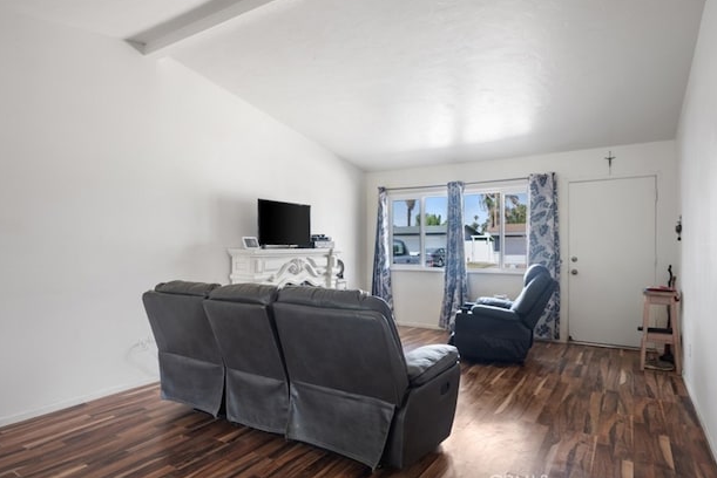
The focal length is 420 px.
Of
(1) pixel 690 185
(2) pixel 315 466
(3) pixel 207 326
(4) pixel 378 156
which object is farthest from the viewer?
(4) pixel 378 156

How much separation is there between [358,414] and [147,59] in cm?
363

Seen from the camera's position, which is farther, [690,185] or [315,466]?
[690,185]

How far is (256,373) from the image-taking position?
8.91 ft

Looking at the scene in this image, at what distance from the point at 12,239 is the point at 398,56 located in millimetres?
3310

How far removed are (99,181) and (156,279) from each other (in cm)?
101

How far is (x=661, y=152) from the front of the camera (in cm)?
478

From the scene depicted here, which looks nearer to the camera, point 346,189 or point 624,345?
point 624,345

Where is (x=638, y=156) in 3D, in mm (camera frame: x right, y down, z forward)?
(3301, -973, 4889)

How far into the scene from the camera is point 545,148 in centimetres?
529

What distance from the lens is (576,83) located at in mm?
3767

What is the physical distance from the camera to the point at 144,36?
146 inches

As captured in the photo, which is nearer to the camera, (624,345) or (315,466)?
(315,466)

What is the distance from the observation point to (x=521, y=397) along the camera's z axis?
335 cm

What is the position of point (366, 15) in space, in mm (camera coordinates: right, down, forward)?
(62, -1686, 3162)

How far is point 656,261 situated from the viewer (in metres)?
4.77

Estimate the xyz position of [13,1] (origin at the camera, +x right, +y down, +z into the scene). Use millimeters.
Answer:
(-2432, -1674, 2980)

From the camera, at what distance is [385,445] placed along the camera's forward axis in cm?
218

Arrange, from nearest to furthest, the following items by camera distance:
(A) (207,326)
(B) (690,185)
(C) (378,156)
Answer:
(A) (207,326) < (B) (690,185) < (C) (378,156)

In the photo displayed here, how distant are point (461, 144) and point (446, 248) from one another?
1.53 meters

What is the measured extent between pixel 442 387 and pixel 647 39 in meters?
2.92

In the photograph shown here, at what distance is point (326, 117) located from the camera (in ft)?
16.7

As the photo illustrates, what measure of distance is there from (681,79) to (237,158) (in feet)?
14.3
